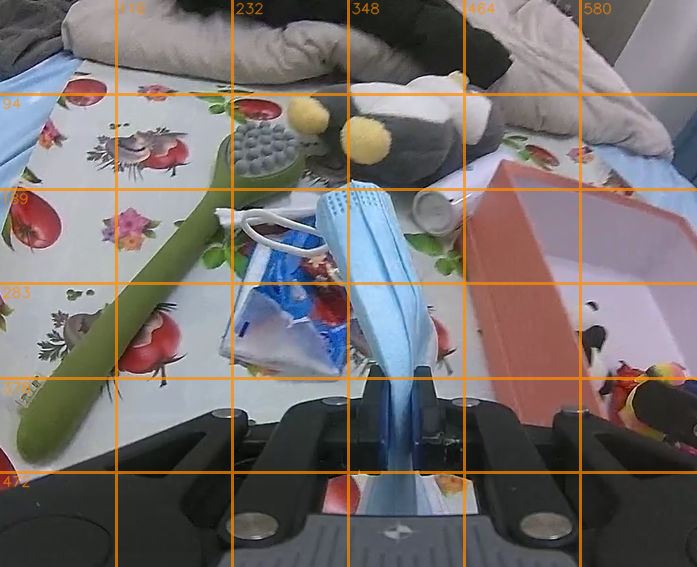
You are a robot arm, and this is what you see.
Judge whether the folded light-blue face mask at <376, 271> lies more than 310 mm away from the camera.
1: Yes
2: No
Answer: 2
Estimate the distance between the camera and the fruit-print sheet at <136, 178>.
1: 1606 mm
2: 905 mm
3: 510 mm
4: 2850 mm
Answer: 3
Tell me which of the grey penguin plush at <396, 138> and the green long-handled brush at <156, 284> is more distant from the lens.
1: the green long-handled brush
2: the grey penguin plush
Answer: 2
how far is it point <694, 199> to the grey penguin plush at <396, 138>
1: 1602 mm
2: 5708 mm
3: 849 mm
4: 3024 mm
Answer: 3
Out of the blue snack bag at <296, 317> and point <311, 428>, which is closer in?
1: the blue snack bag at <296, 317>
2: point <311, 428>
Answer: 2
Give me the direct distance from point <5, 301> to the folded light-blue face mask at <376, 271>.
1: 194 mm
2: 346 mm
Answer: 2
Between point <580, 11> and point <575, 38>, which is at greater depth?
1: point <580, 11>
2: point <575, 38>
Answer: 1
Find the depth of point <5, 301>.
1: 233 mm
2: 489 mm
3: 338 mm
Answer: 3
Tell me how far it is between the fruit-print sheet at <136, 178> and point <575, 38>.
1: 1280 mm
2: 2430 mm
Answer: 1
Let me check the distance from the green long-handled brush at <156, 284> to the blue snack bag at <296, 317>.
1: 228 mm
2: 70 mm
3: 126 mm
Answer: 3
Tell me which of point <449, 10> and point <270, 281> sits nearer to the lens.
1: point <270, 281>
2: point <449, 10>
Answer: 1
